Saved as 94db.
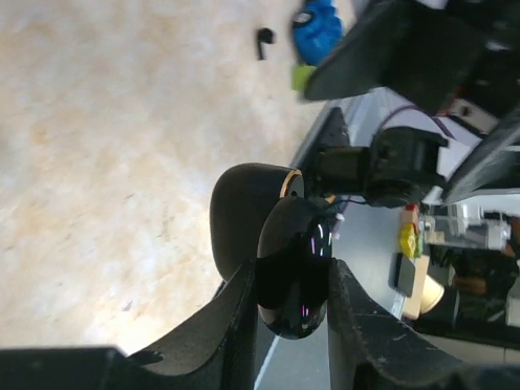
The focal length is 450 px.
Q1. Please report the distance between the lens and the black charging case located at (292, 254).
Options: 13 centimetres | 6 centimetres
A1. 13 centimetres

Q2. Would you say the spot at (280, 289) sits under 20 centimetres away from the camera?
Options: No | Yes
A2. Yes

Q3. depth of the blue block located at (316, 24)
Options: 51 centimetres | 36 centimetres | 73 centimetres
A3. 51 centimetres

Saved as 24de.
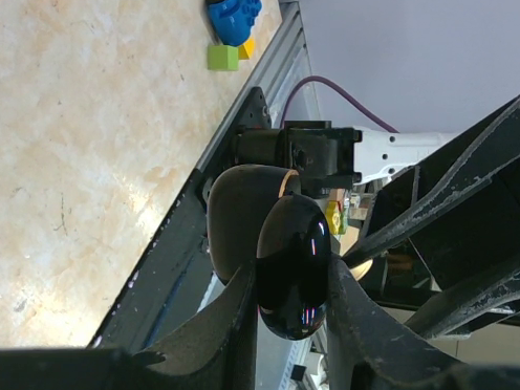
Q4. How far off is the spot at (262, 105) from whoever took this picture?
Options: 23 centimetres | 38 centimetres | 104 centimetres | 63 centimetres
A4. 63 centimetres

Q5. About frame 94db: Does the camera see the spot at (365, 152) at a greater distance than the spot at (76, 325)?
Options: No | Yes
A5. Yes

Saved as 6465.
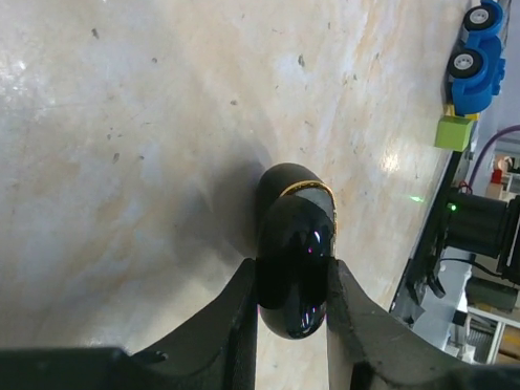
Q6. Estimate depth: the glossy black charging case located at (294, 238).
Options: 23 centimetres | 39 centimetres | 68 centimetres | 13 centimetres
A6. 13 centimetres

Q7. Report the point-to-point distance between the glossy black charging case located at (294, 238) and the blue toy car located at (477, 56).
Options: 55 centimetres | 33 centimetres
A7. 33 centimetres

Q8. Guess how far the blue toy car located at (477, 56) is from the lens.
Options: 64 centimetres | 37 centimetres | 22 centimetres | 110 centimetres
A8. 37 centimetres

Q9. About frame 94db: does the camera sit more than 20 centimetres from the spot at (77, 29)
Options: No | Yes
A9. Yes

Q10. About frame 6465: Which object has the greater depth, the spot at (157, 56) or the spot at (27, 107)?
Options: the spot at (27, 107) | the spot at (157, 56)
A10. the spot at (157, 56)

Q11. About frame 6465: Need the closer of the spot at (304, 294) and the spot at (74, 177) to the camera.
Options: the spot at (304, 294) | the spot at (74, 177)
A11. the spot at (74, 177)

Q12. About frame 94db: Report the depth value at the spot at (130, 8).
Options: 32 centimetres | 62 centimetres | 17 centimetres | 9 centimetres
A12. 32 centimetres

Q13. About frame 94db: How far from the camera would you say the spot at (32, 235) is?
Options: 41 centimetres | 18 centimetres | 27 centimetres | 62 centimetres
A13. 27 centimetres

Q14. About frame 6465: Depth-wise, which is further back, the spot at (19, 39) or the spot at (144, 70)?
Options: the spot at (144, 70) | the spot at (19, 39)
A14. the spot at (144, 70)

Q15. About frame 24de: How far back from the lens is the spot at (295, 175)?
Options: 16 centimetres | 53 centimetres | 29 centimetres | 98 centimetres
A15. 16 centimetres

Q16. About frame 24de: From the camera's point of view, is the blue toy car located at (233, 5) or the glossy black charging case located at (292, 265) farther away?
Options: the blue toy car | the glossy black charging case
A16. the blue toy car

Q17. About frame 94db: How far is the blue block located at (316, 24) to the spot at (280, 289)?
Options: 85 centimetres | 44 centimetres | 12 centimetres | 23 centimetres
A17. 44 centimetres

